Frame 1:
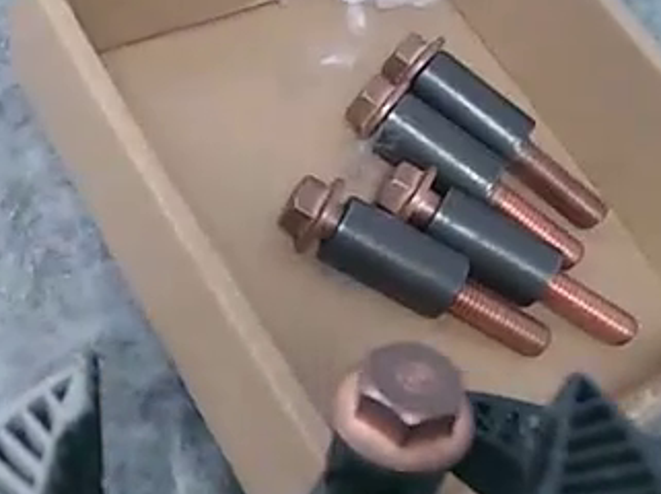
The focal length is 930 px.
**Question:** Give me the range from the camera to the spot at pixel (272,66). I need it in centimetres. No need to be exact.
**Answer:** 25

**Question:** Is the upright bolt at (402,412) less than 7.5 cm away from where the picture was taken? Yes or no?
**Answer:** No.

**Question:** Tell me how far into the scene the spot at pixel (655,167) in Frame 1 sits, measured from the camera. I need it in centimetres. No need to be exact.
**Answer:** 26

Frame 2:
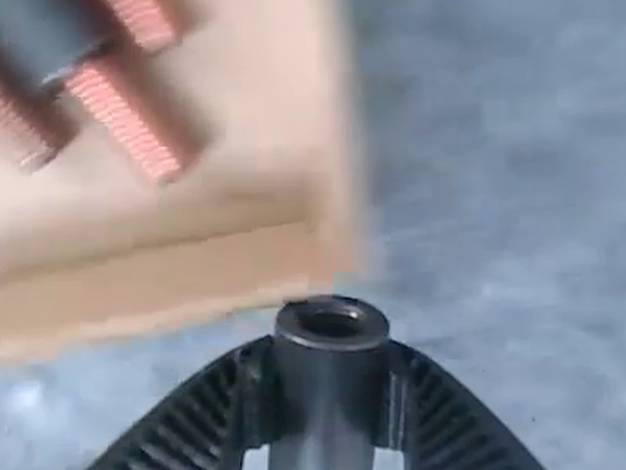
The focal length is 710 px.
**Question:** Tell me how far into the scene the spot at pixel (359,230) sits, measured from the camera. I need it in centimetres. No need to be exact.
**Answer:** 15

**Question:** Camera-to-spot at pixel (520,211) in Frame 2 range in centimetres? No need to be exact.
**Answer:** 15

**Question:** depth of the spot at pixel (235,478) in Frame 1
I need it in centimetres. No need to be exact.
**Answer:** 20

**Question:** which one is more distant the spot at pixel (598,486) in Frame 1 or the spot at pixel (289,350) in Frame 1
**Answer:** spot at pixel (289,350) in Frame 1

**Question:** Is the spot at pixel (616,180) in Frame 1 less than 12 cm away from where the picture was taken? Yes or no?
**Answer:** No.

